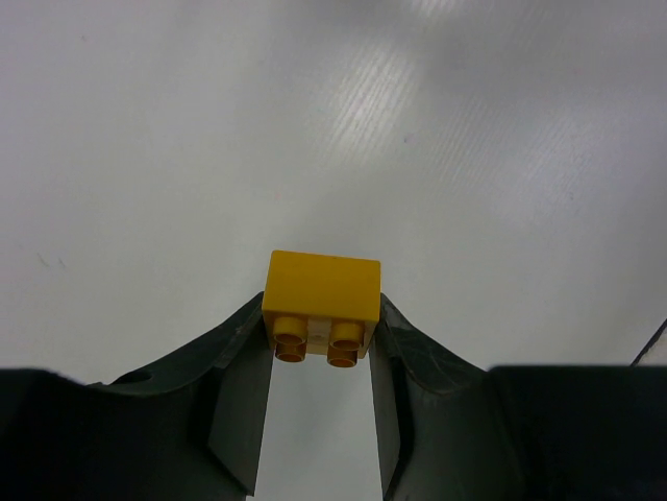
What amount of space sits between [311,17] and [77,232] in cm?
25.1

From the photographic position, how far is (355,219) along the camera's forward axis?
1.062 feet

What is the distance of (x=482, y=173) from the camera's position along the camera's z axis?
31.3cm

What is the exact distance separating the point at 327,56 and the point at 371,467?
34.9 centimetres

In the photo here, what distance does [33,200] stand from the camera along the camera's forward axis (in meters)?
0.328

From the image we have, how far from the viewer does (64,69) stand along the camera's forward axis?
12.05 inches

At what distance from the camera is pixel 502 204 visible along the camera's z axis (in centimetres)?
31.7

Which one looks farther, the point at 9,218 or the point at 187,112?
the point at 9,218

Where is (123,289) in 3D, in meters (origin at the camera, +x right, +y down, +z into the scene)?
(-0.179, 0.028, 0.341)

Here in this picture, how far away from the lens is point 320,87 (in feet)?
0.997

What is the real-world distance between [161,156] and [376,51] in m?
0.183

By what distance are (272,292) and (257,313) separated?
0.013 m

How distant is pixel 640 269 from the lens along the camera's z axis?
1.060ft

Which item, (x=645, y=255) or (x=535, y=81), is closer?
(x=535, y=81)

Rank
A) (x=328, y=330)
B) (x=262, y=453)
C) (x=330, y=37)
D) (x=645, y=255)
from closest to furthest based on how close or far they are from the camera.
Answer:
(x=328, y=330)
(x=330, y=37)
(x=645, y=255)
(x=262, y=453)

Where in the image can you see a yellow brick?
(321, 288)

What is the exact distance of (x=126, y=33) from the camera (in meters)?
0.300

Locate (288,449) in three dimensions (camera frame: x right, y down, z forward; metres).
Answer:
(-0.044, 0.176, 0.369)
